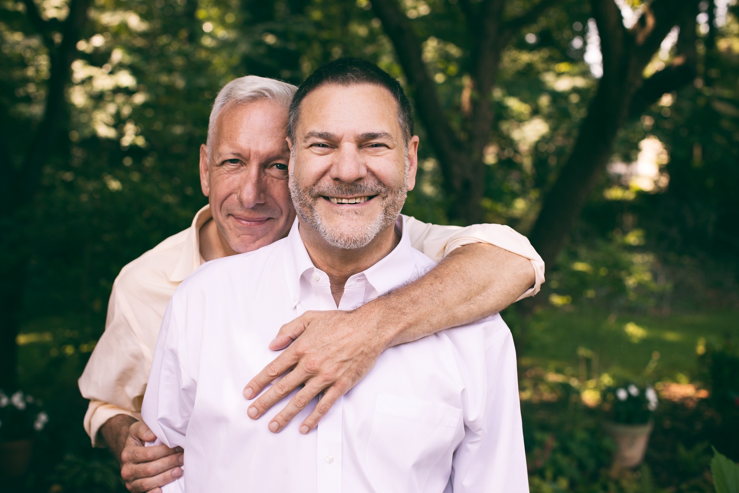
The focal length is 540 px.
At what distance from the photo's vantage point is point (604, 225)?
583 inches

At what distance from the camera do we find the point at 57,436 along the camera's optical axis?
4.98 meters

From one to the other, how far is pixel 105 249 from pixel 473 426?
419cm

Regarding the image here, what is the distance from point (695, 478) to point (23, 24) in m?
10.4

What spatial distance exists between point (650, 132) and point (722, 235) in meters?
5.37

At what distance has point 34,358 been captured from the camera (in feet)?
25.1

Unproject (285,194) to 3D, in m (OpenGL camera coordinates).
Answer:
(-0.35, 0.21, -2.20)

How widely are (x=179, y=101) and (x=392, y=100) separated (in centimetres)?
506

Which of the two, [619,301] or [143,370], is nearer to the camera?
[143,370]

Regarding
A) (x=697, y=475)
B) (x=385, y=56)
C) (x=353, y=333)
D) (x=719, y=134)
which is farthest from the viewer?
(x=719, y=134)

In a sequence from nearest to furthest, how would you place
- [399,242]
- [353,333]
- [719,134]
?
[353,333]
[399,242]
[719,134]

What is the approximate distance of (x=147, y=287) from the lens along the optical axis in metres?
2.21

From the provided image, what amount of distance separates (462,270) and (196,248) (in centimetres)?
118

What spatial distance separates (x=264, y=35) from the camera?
859 cm

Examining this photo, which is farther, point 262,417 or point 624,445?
point 624,445

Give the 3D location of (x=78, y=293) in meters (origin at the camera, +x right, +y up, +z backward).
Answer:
(-2.68, -0.43, -4.95)

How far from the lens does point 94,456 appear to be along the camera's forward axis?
461cm

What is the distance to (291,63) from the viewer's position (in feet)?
30.1

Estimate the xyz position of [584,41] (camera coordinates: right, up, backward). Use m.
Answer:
(4.03, 3.84, -10.07)

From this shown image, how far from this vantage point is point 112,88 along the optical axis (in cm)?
780

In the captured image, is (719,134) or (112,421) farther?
(719,134)

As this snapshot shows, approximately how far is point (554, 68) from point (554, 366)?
6254 mm

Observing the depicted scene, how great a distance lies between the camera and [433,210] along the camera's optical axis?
15.6 ft
